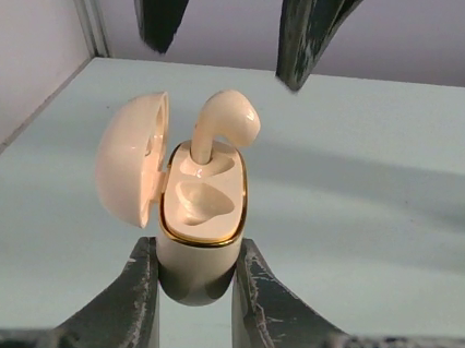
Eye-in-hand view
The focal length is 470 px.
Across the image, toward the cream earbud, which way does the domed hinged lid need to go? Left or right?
Right.
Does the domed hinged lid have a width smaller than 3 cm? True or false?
True.
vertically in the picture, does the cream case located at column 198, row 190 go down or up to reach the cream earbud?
Up.
